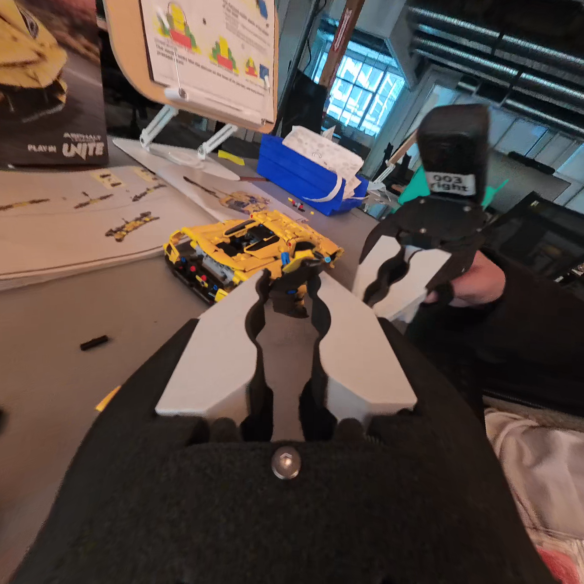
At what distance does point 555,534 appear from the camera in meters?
0.196

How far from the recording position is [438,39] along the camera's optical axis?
4.519 m

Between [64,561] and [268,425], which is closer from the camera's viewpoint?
[64,561]

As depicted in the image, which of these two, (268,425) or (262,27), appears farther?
(262,27)

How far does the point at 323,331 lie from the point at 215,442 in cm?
5.9

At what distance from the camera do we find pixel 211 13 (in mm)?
391

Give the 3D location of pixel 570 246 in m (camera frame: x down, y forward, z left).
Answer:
(-0.183, 0.988, -1.122)

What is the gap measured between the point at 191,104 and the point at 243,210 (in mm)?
178

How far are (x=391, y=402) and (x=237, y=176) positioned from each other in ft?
2.125

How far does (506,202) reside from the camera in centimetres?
487.5

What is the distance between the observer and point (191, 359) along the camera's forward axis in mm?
77

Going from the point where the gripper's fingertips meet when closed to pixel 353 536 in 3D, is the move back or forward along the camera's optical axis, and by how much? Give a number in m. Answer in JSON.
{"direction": "back", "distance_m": 0.112}

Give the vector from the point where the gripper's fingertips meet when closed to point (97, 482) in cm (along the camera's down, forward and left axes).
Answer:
(5.3, -10.3, 4.0)

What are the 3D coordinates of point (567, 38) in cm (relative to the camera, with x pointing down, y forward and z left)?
(-350.4, 339.0, -380.7)

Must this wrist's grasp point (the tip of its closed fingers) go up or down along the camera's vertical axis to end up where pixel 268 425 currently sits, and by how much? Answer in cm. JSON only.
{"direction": "down", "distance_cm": 11.5}

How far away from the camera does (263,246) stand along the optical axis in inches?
10.65

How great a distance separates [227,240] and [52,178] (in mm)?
243

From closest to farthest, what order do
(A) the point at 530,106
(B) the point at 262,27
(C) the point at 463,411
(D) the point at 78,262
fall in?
(C) the point at 463,411
(D) the point at 78,262
(B) the point at 262,27
(A) the point at 530,106

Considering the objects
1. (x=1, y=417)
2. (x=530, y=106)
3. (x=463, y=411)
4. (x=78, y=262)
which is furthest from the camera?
(x=530, y=106)

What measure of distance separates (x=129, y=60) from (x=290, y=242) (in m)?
0.330

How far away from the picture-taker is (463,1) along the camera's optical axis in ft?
12.402

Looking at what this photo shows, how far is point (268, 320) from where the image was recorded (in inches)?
10.69

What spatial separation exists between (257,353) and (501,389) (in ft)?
1.209

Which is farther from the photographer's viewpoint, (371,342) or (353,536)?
(371,342)

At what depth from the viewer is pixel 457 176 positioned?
202 millimetres

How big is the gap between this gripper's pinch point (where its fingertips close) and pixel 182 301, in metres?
0.144

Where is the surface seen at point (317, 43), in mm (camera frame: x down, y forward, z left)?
(-5045, 4971, -509)
